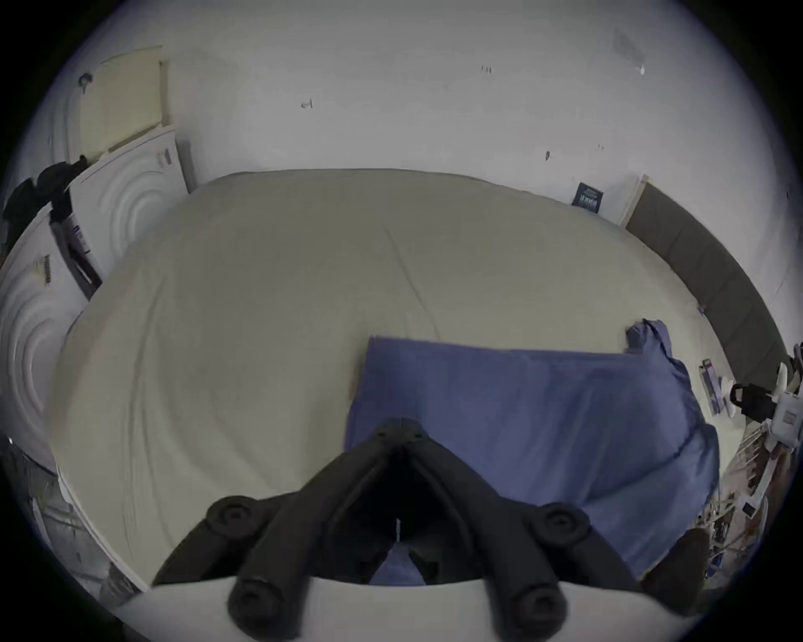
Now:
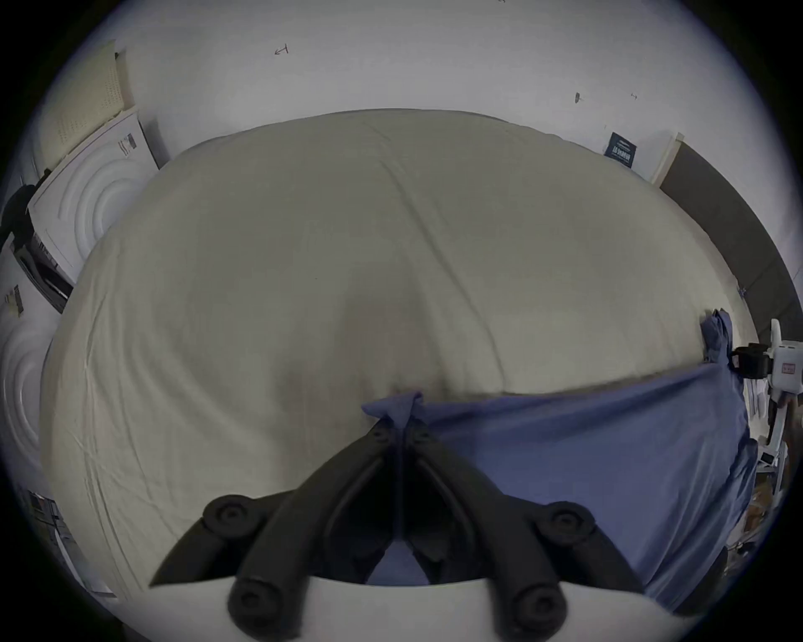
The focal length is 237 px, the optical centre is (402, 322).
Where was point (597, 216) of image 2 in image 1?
[539, 259]
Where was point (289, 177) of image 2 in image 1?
[323, 227]
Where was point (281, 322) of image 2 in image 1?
[334, 315]
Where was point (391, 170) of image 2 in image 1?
[394, 231]
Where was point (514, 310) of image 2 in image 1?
[462, 315]
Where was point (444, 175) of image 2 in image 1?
[429, 235]
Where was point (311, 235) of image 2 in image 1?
[347, 270]
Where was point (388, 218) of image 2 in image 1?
[393, 264]
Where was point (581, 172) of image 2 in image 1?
[539, 225]
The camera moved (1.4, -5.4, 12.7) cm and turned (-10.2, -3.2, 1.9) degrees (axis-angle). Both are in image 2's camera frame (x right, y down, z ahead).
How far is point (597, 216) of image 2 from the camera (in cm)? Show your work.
Match in image 1: (539, 259)
Lens distortion: too large to triangulate
Depth ≈ 23.6 cm
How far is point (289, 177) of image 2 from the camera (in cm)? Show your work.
Match in image 1: (323, 227)
Lens distortion: too large to triangulate
Depth ≈ 24.3 cm
